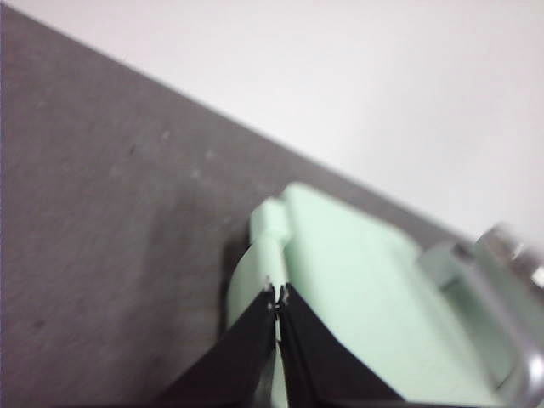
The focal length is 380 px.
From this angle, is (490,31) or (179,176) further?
(490,31)

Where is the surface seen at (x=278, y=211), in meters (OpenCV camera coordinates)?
(0.000, 0.006, 0.321)

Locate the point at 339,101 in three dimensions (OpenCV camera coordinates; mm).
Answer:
(114, -193, 722)

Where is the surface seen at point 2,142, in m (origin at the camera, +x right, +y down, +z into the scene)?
(-0.236, -0.053, 0.331)

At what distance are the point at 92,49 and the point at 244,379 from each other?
0.678 m

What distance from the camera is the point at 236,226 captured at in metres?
0.423

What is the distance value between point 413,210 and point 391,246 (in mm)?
545

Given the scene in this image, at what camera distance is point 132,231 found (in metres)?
0.328

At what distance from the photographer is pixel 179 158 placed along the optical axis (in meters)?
0.481

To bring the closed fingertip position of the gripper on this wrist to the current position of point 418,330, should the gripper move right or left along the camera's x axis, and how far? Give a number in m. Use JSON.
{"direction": "right", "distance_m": 0.094}

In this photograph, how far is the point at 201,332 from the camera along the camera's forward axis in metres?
0.282

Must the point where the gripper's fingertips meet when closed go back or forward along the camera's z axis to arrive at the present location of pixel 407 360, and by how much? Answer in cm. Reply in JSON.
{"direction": "forward", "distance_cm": 10.5}

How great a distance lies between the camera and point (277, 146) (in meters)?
0.728

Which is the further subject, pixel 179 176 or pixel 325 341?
pixel 179 176

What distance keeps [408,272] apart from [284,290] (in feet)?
0.825

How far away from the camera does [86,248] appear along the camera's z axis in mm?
288

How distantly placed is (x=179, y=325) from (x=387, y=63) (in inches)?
23.71

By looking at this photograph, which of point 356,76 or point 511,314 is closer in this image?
point 511,314

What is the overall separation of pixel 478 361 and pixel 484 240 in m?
0.137

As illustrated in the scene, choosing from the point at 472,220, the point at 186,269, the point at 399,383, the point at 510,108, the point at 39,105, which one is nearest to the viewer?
the point at 399,383

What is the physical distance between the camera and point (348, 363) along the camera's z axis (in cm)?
7.6

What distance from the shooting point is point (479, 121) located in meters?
0.785

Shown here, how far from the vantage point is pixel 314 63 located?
2.228 ft

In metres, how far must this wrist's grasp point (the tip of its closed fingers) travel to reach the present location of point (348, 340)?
0.110

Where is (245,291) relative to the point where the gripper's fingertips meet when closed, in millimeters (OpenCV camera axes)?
(-25, 32, 151)

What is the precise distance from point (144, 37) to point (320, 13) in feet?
0.943

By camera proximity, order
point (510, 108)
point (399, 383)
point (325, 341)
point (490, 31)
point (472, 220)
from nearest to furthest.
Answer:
point (325, 341)
point (399, 383)
point (490, 31)
point (510, 108)
point (472, 220)
